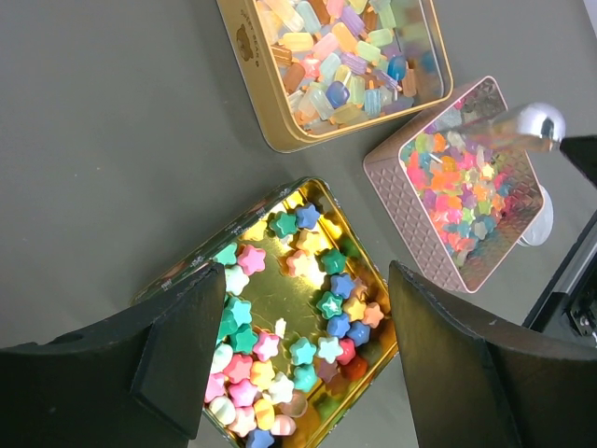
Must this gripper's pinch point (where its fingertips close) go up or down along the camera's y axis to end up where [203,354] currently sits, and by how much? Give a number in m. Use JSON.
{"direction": "down", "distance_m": 0.024}

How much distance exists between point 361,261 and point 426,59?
0.216 metres

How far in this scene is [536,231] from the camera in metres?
0.485

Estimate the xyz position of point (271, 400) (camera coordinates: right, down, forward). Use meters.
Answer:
(-0.026, 0.145, 0.297)

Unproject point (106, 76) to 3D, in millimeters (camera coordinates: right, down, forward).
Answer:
(-142, -107, 261)

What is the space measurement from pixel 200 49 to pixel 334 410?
0.316 m

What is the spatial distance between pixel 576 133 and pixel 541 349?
0.640 metres

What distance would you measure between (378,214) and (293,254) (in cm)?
10.6

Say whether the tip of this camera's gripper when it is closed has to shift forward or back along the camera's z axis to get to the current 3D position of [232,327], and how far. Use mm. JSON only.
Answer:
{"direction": "forward", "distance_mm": 121}

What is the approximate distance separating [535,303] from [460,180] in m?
0.231

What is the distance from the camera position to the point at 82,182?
0.828ft

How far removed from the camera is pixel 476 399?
7.1 cm

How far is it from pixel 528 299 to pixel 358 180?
0.319m

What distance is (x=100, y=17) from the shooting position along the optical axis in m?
0.259

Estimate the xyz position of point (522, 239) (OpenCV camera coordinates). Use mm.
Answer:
(289, 20, 476)

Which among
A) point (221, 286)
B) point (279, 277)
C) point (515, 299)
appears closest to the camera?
point (221, 286)

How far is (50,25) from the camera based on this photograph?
24.5cm

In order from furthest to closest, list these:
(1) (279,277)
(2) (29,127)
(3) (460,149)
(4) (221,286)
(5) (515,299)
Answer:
(5) (515,299), (3) (460,149), (1) (279,277), (2) (29,127), (4) (221,286)

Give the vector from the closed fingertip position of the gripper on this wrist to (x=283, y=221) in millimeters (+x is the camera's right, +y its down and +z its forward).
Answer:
(-18, -22, 153)

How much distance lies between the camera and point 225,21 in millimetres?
298

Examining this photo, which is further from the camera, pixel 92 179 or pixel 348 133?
pixel 348 133

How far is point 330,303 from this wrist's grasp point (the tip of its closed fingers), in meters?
0.182

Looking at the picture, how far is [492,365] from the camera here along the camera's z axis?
65mm

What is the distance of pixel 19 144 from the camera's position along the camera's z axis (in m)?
0.236

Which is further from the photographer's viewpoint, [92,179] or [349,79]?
[349,79]

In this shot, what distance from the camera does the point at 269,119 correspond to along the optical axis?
297mm
